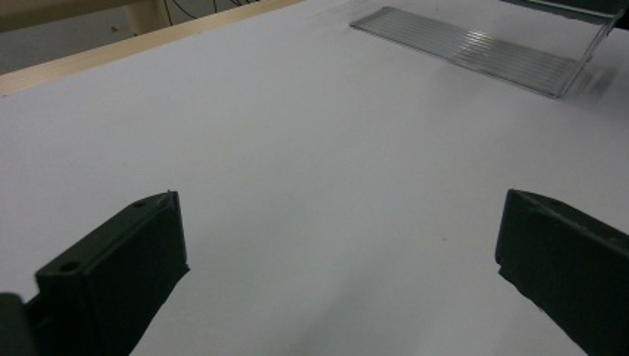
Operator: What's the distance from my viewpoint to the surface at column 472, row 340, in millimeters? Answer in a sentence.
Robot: From the viewpoint of this photo, the surface at column 472, row 340 is 156 millimeters away.
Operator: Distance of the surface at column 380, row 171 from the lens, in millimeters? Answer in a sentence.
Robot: In camera coordinates, the surface at column 380, row 171 has a depth of 233 millimeters.
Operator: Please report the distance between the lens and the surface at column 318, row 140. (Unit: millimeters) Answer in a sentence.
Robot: The surface at column 318, row 140 has a depth from the camera of 253 millimeters.
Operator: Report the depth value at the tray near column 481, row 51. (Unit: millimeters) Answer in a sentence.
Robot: The tray near column 481, row 51 lies at roughly 367 millimeters from the camera.
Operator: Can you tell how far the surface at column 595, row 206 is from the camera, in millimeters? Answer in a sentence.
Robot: Relative to the camera, the surface at column 595, row 206 sits at a depth of 217 millimeters.
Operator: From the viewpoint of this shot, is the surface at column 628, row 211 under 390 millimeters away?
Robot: yes
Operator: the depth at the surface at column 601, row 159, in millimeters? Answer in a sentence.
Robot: The scene depth at the surface at column 601, row 159 is 249 millimeters.
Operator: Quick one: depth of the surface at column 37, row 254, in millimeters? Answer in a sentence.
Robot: Measured from the camera, the surface at column 37, row 254 is 176 millimeters away.
